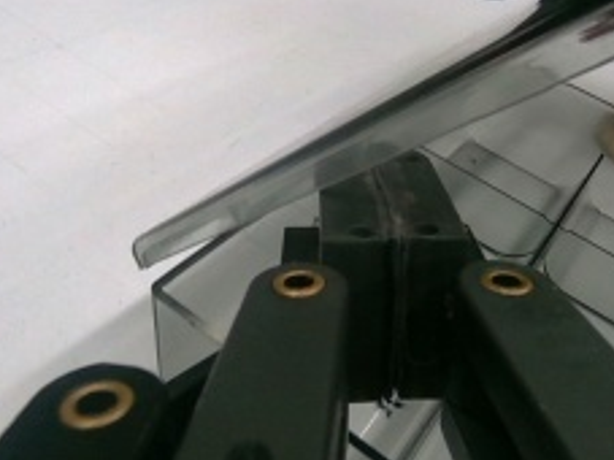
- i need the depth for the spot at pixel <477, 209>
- 0.233 metres
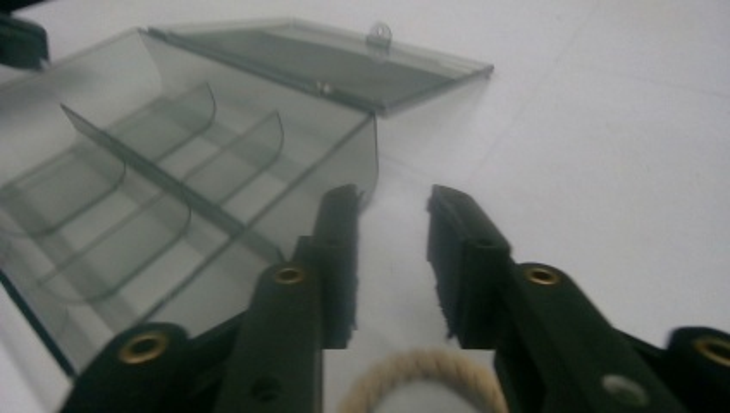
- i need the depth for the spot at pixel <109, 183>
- 0.199 metres
